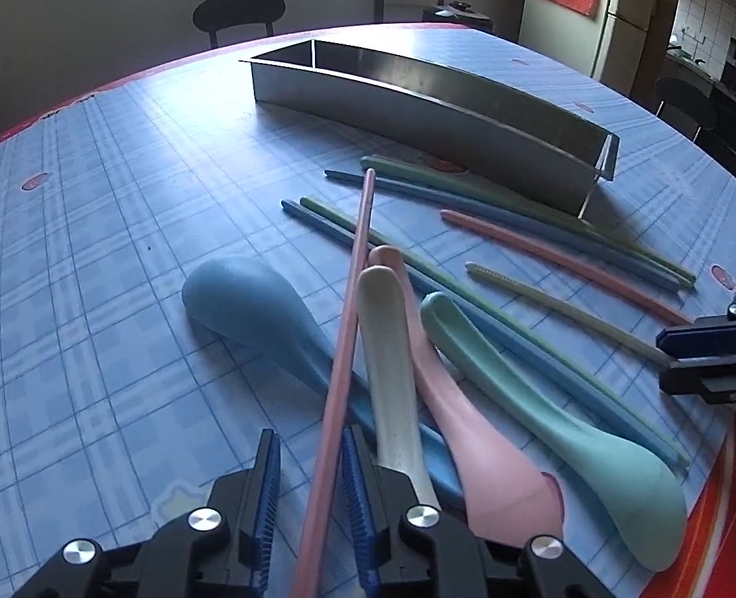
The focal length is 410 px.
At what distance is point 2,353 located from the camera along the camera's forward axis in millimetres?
135

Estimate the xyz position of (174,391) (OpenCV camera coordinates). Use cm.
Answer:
(-7.1, 3.3, 13.6)

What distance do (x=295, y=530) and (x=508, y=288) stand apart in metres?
0.138

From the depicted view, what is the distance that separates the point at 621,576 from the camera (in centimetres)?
10.1

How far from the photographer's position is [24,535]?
87mm

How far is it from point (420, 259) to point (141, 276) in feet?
0.427

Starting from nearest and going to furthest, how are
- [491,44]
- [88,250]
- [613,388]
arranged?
[613,388]
[88,250]
[491,44]

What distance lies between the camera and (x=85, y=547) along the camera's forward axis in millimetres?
52

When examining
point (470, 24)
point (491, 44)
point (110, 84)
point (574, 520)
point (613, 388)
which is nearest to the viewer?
point (574, 520)

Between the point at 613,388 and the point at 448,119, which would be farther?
the point at 448,119

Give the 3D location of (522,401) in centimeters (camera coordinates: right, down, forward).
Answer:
(5.8, 3.6, 14.2)

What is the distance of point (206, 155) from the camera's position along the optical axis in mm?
248

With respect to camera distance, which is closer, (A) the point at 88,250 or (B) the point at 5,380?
(B) the point at 5,380

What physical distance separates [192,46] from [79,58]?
0.342 m

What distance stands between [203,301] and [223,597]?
112 mm

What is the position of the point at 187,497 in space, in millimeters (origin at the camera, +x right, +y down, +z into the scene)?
(-57, 63, 111)

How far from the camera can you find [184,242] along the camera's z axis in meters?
0.189

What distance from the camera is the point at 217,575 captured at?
0.191 feet

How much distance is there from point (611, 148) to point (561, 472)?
0.215 m

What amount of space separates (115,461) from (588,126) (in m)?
0.343

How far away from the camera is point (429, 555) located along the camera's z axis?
0.222ft

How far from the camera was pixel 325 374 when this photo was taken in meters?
0.137
